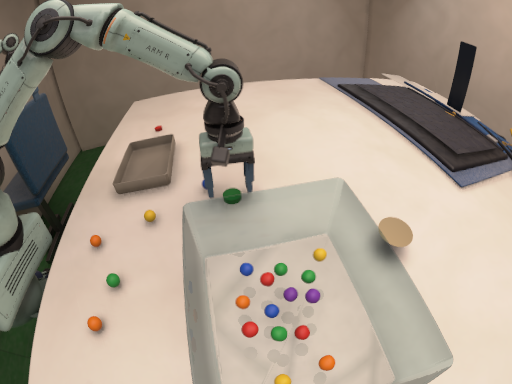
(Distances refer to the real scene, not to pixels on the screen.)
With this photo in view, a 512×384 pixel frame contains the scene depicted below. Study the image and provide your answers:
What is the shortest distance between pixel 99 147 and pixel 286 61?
7.506 ft

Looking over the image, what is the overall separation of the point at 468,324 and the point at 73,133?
3.29 meters

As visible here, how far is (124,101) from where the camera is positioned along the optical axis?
214.9cm

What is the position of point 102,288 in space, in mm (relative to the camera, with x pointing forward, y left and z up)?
(352, 277, -174)

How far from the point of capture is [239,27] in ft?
6.40

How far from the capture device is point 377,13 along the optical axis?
1862 mm

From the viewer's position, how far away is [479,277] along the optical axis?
0.31 metres

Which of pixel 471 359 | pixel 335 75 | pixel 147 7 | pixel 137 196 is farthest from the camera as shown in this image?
pixel 335 75

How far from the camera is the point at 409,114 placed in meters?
0.80

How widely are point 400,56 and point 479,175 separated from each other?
191.5cm

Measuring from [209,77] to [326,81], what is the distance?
107.8 centimetres

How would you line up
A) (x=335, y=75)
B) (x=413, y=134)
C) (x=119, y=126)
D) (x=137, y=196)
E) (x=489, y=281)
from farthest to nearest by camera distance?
(x=335, y=75)
(x=119, y=126)
(x=413, y=134)
(x=137, y=196)
(x=489, y=281)

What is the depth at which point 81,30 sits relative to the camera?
22.6 cm

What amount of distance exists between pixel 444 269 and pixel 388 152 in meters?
0.41

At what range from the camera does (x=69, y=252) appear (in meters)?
0.41

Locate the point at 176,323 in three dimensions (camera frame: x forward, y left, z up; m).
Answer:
(0.315, 0.120, -0.198)

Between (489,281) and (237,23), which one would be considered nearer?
(489,281)

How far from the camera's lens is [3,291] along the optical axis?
25.6 cm

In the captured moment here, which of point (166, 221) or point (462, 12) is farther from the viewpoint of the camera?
point (462, 12)

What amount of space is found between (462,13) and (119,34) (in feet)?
7.05

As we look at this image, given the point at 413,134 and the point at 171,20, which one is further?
the point at 171,20

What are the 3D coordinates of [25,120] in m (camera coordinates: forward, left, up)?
(0.805, 1.185, 0.368)

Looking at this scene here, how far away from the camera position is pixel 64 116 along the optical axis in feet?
6.60
